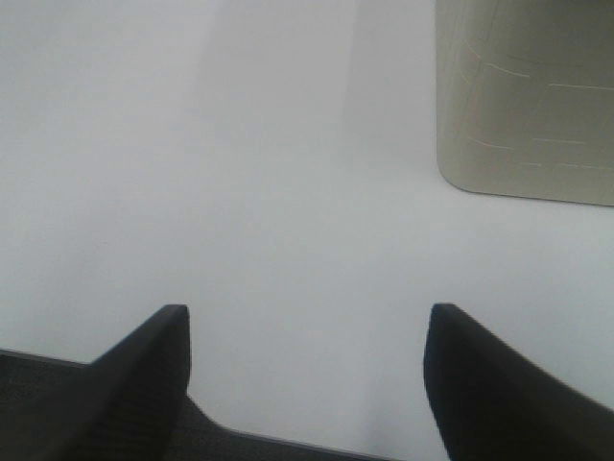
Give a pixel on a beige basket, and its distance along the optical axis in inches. [527, 106], 12 in
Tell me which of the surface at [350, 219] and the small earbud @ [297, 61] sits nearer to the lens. There isn't a small earbud in this view.
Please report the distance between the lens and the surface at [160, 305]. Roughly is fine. About 14 in from the camera.
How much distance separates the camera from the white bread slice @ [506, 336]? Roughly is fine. I can't answer that: there isn't a white bread slice in the photo.
